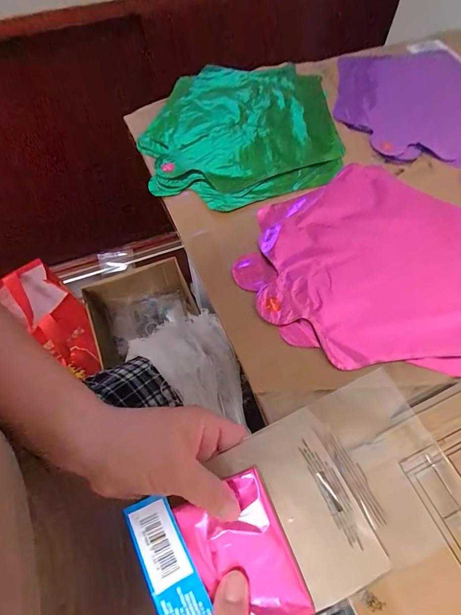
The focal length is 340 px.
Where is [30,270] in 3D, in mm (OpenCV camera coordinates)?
(-467, -86, 802)

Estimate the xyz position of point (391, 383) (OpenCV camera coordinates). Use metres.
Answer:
(0.137, 0.064, 0.291)

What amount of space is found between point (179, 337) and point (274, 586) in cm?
37.1

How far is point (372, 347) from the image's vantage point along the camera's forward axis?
0.302 m

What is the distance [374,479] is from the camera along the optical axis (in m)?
0.256

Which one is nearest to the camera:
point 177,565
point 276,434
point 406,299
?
point 177,565

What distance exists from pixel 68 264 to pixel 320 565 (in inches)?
47.95

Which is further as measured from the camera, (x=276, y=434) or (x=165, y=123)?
(x=165, y=123)

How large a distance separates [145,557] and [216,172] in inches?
14.88

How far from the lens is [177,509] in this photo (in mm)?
227

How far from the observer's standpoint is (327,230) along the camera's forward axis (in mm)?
362

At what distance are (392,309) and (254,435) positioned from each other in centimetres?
17.4

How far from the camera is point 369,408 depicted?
282 mm

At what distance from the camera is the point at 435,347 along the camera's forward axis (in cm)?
30.4

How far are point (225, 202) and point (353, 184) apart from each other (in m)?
0.148

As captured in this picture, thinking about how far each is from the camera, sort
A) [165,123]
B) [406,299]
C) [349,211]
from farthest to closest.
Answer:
[165,123] > [349,211] > [406,299]

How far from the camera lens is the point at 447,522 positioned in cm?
24.5

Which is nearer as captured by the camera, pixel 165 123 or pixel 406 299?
pixel 406 299

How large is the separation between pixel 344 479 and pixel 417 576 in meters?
0.074

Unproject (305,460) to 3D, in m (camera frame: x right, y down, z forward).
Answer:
(0.055, 0.113, 0.253)

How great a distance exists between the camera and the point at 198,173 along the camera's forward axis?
402 mm

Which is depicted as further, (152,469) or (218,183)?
(218,183)

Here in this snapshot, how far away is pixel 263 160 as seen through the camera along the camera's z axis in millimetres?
418
